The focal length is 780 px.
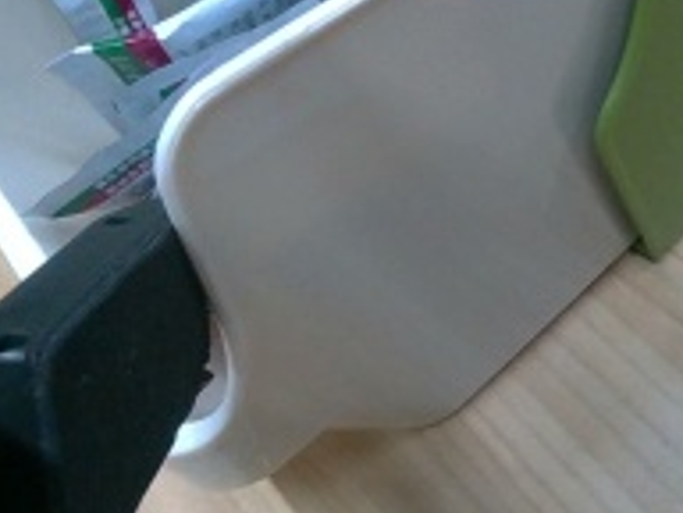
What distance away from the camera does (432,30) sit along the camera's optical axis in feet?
0.268

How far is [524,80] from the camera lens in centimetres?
9.8

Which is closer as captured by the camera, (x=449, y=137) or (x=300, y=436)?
(x=449, y=137)

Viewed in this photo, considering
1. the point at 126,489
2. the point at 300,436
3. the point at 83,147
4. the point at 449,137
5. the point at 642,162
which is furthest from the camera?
the point at 83,147

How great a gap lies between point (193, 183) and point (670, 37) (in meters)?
0.092

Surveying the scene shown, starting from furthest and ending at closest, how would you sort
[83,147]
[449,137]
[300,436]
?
[83,147]
[300,436]
[449,137]

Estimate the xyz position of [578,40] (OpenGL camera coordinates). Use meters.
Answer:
(0.037, 0.034, -0.116)

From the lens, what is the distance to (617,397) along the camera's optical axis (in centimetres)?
16.9

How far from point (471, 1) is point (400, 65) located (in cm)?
1.1

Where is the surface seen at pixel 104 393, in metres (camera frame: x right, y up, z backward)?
(-0.020, -0.011, -0.069)

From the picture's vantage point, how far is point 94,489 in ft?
0.226

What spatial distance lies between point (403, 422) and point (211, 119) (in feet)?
0.335

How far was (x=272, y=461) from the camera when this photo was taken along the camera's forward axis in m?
0.115

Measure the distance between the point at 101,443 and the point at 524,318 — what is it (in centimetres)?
11.2

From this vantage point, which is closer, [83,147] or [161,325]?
[161,325]

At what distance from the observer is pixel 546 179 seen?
13.3cm

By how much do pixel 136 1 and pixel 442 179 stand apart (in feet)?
0.391

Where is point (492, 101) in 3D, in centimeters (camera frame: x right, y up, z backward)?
(1.9, 2.0, -9.5)

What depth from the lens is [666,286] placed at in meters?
0.183

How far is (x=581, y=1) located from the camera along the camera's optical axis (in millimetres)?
110

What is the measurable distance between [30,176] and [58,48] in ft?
0.110

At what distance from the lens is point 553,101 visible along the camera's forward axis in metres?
0.113

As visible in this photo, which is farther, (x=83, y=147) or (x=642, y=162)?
(x=83, y=147)
